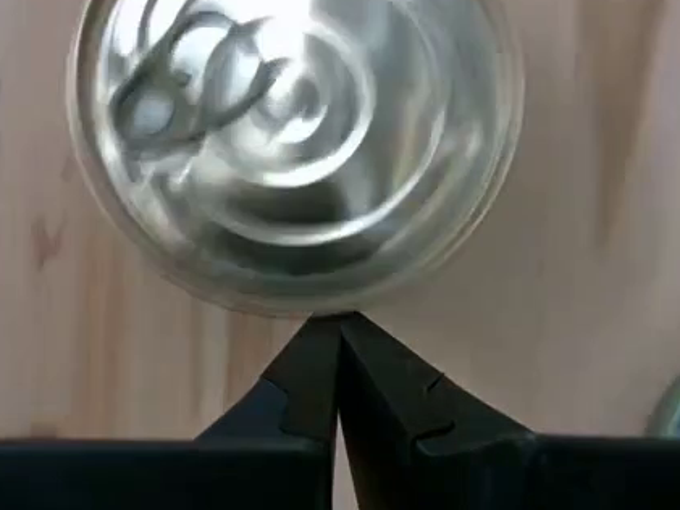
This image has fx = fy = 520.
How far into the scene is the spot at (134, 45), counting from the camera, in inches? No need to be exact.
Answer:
4
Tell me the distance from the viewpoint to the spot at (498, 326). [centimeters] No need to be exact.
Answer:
15
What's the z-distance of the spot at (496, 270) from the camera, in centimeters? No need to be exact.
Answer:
15
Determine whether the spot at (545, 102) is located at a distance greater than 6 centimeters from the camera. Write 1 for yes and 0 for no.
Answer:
1
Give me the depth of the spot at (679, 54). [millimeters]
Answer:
159
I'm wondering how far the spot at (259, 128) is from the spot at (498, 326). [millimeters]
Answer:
92
